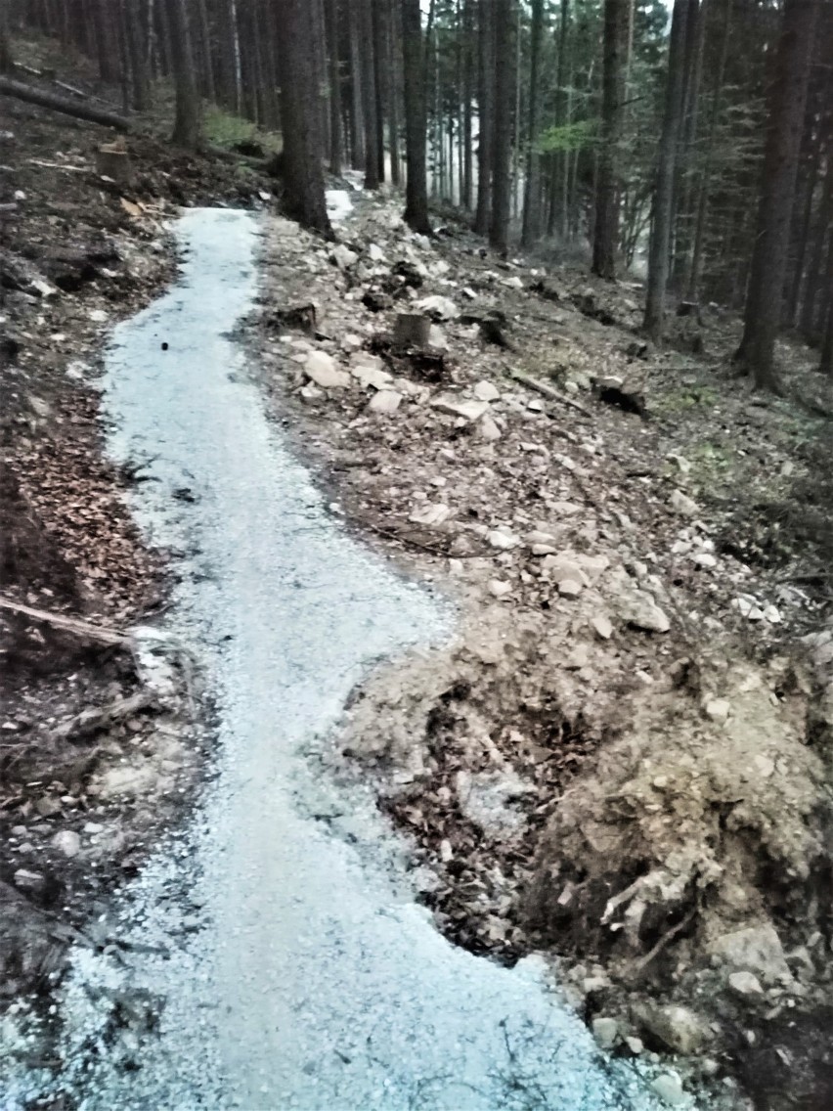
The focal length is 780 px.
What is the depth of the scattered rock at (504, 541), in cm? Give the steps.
Edge pixels: (486, 535), (518, 545)
Actual span ~ 27.0 cm
Span in the image = sqrt((518 - 486)**2 + (545 - 535)**2) = 34 px
Depth = focal length * actual span / span in the image = 780 * 27.0 / 34 = 619.4 cm
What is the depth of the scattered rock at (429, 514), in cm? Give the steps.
Edge pixels: (411, 513), (450, 515)
Actual span ~ 32.1 cm
Span in the image = sqrt((450 - 411)**2 + (515 - 513)**2) = 39 px
Depth = focal length * actual span / span in the image = 780 * 32.1 / 39 = 642.0 cm
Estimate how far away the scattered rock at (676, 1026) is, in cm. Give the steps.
Edge pixels: (638, 1005), (701, 1047)
Actual span ~ 32.8 cm
Span in the image = sqrt((701 - 638)**2 + (1047 - 1005)**2) = 76 px
Depth = focal length * actual span / span in the image = 780 * 32.8 / 76 = 336.6 cm
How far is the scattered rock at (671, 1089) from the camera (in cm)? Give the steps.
Edge pixels: (661, 1072), (675, 1107)
Actual span ~ 15.1 cm
Span in the image = sqrt((675 - 661)**2 + (1107 - 1072)**2) = 38 px
Depth = focal length * actual span / span in the image = 780 * 15.1 / 38 = 309.9 cm
